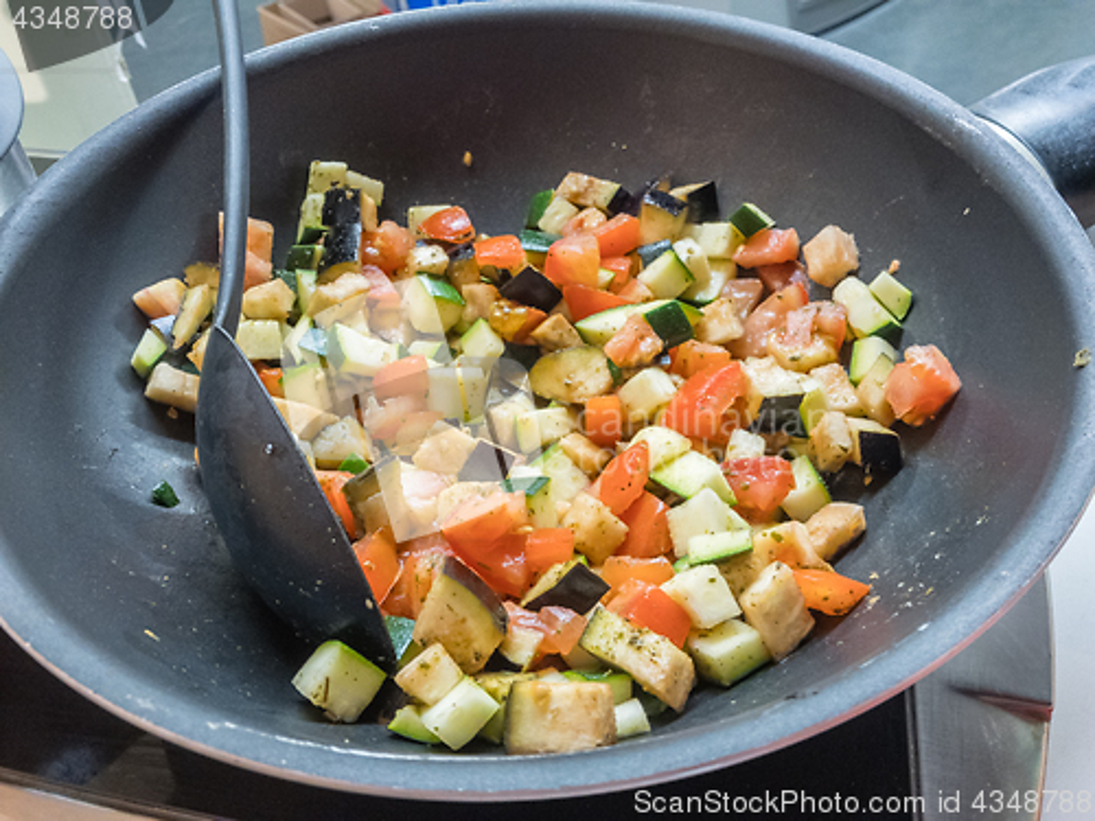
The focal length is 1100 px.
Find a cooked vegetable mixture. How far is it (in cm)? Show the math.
Location: (566, 438)
Edge pixels: (139, 373), (901, 465)
Apparent size = √((901 − 139)² + (465 − 373)²) = 768 px
Actual size ≈ 24.3 cm
Distance = focal length × actual size ÷ apparent size = 1100 × 24.3 ÷ 768 = 34.8 cm
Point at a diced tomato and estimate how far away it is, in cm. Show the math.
Location: (485, 522)
Edge pixels: (445, 537), (524, 502)
Apparent size = √((524 − 445)² + (537 − 502)²) = 86 px
Actual size ≈ 2.4 cm
Distance = focal length × actual size ÷ apparent size = 1100 × 2.4 ÷ 86 = 30.7 cm
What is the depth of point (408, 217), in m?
0.41
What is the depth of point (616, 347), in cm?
36.1
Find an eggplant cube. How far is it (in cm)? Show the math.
Location: (430, 675)
Edge pixels: (404, 690), (454, 662)
Apparent size = √((454 − 404)² + (690 − 662)²) = 57 px
Actual size ≈ 1.5 cm
Distance = focal length × actual size ÷ apparent size = 1100 × 1.5 ÷ 57 = 28.9 cm
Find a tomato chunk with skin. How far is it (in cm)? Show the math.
Location: (706, 401)
Edge pixels: (677, 432), (741, 368)
Apparent size = √((741 − 677)² + (432 − 368)²) = 91 px
Actual size ≈ 2.8 cm
Distance = focal length × actual size ÷ apparent size = 1100 × 2.8 ÷ 91 = 33.8 cm
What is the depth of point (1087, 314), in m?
0.28
